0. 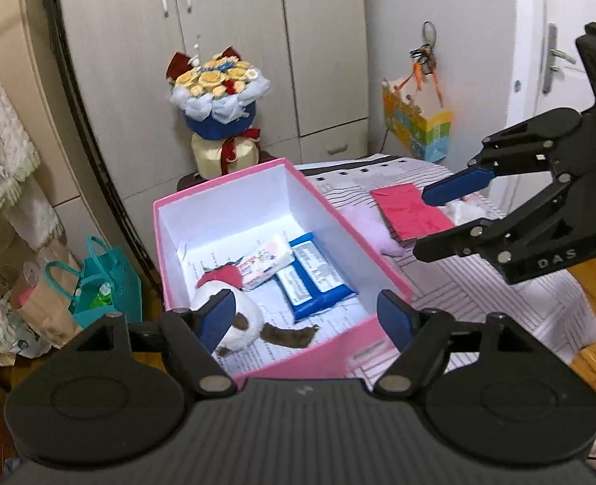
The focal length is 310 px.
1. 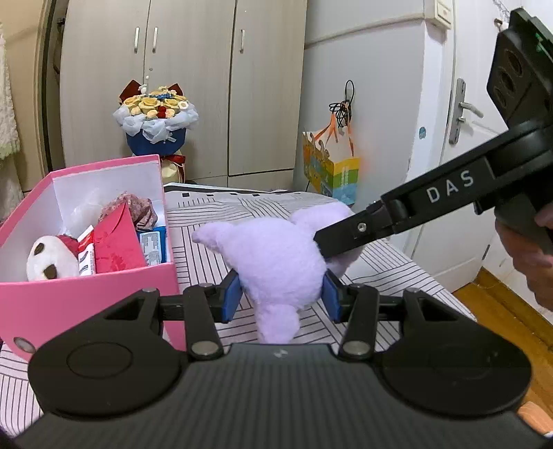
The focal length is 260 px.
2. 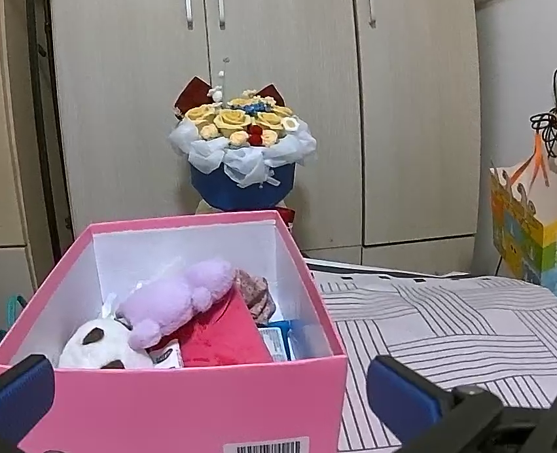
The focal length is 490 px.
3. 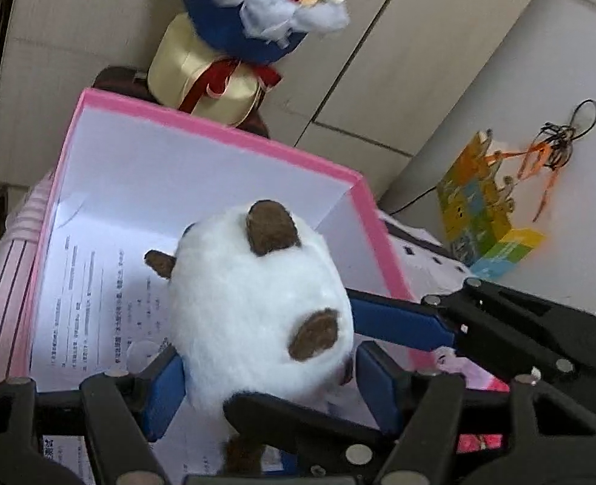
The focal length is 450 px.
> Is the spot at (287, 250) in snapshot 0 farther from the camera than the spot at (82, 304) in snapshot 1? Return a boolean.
true
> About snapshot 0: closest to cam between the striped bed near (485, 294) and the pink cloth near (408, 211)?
the striped bed
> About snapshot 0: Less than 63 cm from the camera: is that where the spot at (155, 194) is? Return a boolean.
false
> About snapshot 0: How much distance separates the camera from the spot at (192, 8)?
68.2 cm
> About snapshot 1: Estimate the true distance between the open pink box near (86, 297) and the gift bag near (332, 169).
76.1 cm
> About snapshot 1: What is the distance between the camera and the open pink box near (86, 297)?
13.3 cm
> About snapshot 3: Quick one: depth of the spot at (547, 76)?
89.1 cm
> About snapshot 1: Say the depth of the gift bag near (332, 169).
80.4 cm
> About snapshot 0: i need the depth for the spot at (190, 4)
67.3 cm
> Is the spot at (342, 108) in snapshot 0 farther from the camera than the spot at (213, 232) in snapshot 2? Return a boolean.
true
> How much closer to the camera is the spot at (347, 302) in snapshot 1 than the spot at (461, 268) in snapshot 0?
30.0 cm
